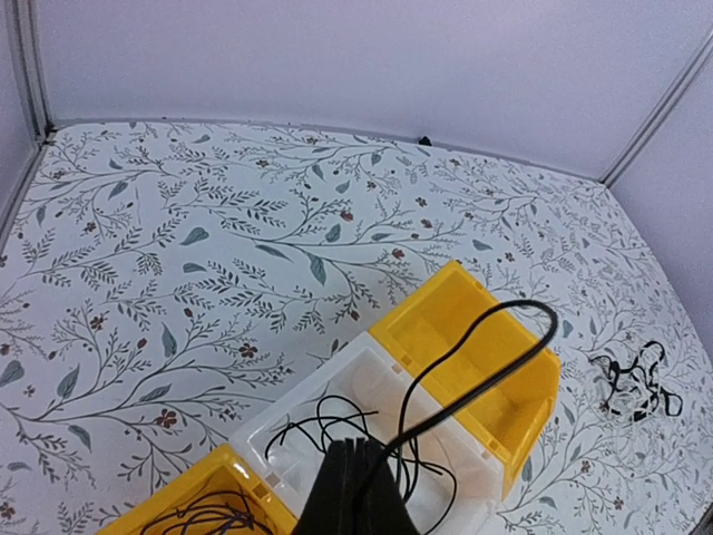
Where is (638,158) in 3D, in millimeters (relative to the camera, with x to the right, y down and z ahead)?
(710, -256, 735)

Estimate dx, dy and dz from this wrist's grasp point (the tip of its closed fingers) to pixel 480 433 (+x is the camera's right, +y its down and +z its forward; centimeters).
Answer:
(8.8, 6.6, 14.1)

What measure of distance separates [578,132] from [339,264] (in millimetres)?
639

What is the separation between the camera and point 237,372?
29.5cm

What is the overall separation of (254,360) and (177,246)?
0.461 ft

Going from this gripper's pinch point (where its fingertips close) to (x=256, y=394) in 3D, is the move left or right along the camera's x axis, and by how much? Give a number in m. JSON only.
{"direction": "left", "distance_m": 0.078}

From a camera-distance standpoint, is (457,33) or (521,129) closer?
(457,33)

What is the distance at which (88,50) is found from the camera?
0.36 m

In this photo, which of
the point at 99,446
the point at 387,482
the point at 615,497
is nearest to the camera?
the point at 387,482

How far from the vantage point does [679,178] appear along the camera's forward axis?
2.080 ft

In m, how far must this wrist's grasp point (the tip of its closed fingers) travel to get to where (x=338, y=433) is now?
0.21

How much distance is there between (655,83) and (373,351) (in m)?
0.86

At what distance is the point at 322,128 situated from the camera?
56.0 centimetres

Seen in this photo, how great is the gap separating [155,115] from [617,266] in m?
0.81

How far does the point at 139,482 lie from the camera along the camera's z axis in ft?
0.71

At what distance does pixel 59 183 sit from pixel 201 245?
0.677 feet

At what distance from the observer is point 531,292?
45.8 cm

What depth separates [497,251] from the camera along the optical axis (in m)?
0.49

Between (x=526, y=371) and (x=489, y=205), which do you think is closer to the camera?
(x=526, y=371)

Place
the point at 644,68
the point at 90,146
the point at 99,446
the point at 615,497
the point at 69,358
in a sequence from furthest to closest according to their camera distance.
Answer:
the point at 644,68
the point at 90,146
the point at 615,497
the point at 69,358
the point at 99,446

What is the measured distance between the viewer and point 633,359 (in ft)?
1.45

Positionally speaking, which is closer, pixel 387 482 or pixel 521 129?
pixel 387 482

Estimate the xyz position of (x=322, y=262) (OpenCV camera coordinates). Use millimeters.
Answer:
(-31, 0, 390)

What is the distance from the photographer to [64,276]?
289mm

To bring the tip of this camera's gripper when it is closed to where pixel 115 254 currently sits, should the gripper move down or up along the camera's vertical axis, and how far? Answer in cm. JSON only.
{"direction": "up", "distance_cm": 5.9}

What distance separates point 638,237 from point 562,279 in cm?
39.1

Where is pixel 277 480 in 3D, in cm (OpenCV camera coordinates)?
(-4.2, 12.2, 18.6)
